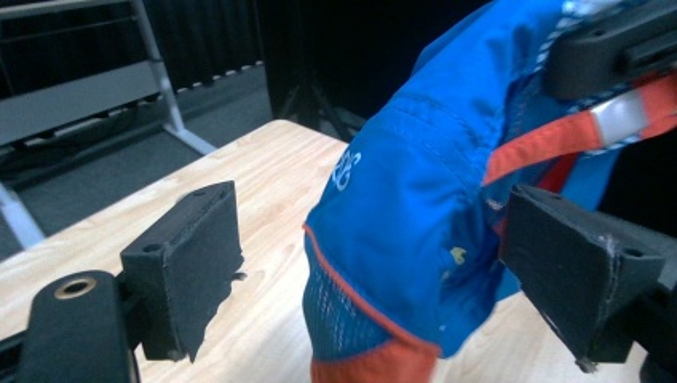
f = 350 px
depth order the spot at <633, 23> vs the spot at <371, 109> - farther: The spot at <371, 109>
depth order the spot at <102, 64> vs the spot at <138, 19> - farther: The spot at <102, 64>
depth order the spot at <43, 128> vs the spot at <193, 185> - farther: The spot at <43, 128>
the spot at <629, 363> z-depth: 0.30 m
true distance the spot at <629, 363> to the spot at <138, 19>: 1.78 m
